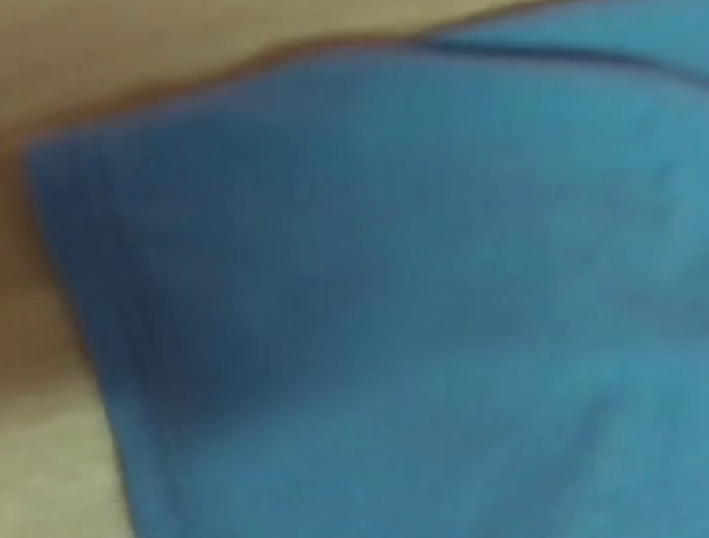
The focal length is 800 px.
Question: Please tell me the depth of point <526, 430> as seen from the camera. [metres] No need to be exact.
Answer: 0.19 metres

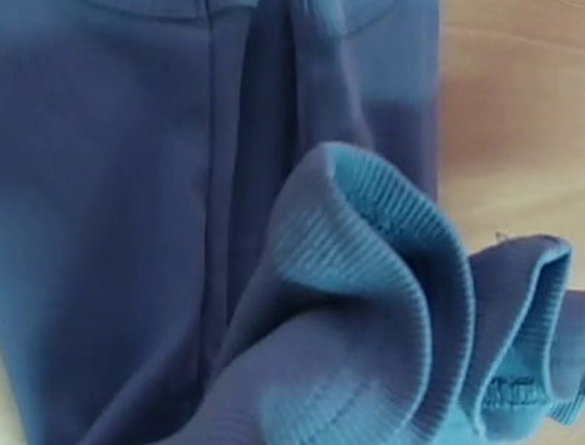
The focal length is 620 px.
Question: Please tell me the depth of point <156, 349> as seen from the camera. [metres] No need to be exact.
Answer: 0.19 metres

